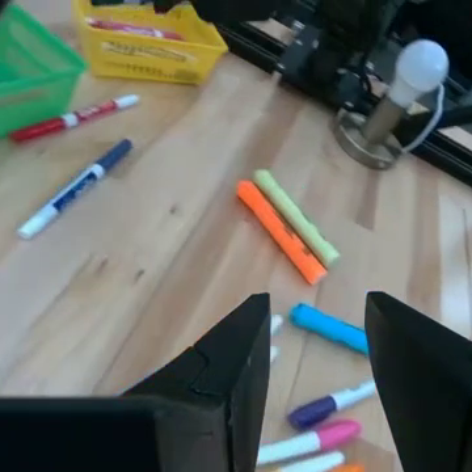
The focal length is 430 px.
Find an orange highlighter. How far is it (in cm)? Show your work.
Location: (285, 236)
Edges: (239, 182), (319, 278)
Size in pixels = √((319 − 239)² + (278 − 182)²) = 125 px
Actual size ≈ 12.1 cm
Depth = focal length × actual size / size in pixels = 430 × 12.1 / 125 = 41.6 cm
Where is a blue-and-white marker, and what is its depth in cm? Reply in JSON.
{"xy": [92, 175], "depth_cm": 35.1}
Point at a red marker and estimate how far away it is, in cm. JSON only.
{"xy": [66, 122], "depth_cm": 37.4}
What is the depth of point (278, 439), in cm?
28.3
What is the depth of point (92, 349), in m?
0.271
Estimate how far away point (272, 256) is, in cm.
38.7
